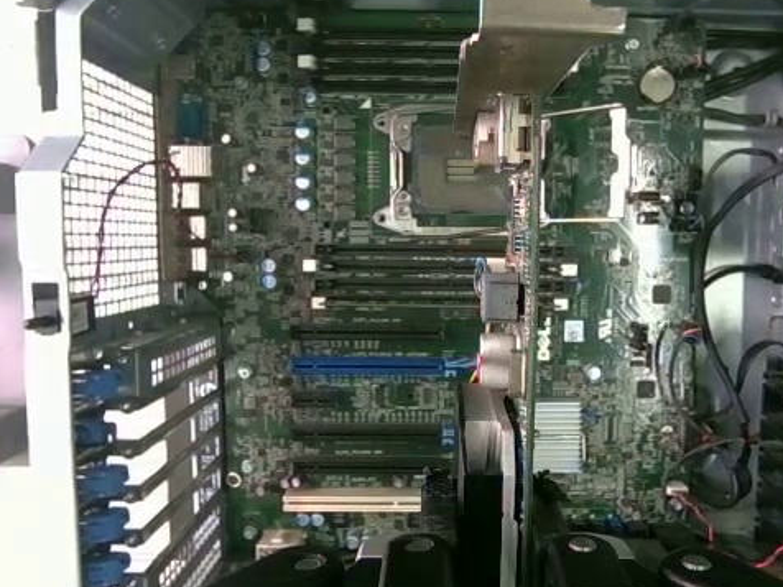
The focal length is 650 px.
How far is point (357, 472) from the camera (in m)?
0.39
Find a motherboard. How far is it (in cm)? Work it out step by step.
Location: (359, 221)
Endpoints: (201, 281), (686, 281)
Size in pixels = 686 - 201 = 485 px
True size ≈ 28.8 cm
Distance = focal length · true size / size in pixels = 650 · 28.8 / 485 = 38.6 cm
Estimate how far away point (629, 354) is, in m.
0.39
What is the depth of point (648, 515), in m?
0.40
